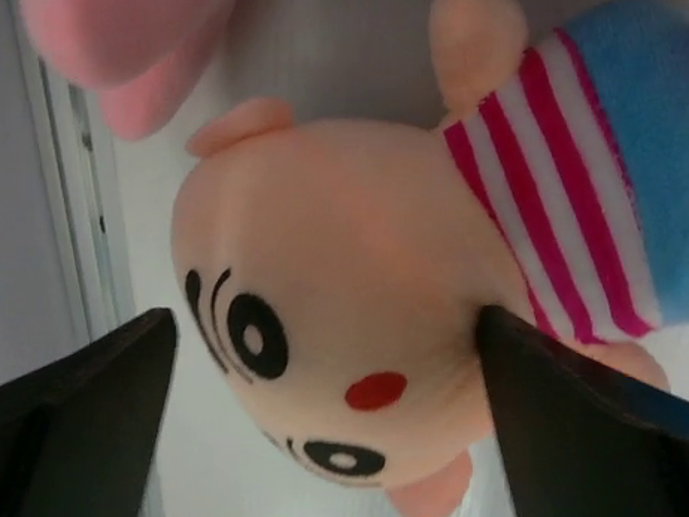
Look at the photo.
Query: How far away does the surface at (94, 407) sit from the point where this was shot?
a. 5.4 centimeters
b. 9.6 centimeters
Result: b. 9.6 centimeters
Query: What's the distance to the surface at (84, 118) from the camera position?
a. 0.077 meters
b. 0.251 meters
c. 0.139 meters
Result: b. 0.251 meters
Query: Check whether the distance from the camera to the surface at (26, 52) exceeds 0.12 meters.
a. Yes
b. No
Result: a. Yes
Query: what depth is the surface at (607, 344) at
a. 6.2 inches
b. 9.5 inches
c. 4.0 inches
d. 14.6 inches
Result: a. 6.2 inches
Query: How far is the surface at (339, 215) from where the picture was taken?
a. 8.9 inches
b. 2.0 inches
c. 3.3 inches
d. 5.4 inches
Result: d. 5.4 inches
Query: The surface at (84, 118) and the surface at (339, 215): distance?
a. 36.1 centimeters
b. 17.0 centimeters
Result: b. 17.0 centimeters
